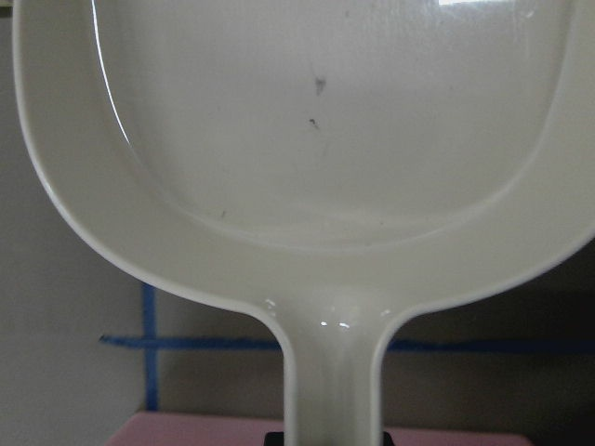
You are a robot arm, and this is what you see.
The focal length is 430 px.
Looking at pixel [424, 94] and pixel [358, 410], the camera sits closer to pixel [358, 410].
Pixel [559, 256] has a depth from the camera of 15 cm.
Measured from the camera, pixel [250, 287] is 17 cm away.
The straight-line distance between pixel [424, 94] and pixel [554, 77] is 5 cm.
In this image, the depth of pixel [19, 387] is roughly 34 cm.
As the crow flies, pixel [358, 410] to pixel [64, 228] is 27 cm.
